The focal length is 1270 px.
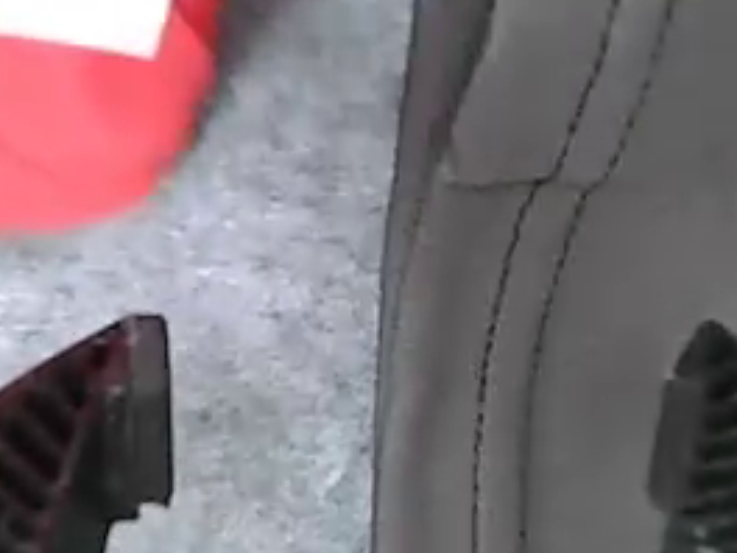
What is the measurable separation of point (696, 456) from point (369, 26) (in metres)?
0.061

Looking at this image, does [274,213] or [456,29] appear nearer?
[456,29]

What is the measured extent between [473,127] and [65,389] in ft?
0.164

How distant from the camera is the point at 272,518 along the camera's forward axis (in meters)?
0.173

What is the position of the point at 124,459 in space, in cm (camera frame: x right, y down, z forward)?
(-2.2, 1.7, 11.6)

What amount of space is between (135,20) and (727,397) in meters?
0.061

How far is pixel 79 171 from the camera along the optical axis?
5.09 inches

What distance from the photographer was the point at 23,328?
0.517ft

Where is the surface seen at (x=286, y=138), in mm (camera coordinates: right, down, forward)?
(-10, -16, 149)

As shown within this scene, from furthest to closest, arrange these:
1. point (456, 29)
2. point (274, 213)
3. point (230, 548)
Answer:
1. point (230, 548)
2. point (274, 213)
3. point (456, 29)

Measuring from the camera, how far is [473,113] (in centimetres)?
13.2

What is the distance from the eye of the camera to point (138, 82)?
0.401ft

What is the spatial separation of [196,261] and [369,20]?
37mm

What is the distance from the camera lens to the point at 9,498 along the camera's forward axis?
100mm

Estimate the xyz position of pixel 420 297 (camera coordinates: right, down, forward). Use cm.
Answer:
(0.6, 0.2, 14.4)

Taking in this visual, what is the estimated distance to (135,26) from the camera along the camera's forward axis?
0.105m

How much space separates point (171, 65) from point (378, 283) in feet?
0.156

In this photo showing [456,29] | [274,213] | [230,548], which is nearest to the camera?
[456,29]

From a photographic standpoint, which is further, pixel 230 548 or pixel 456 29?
pixel 230 548

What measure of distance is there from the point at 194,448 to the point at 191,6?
7.0cm

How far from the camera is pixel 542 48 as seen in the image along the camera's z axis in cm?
12.9

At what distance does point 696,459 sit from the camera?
10.9 cm
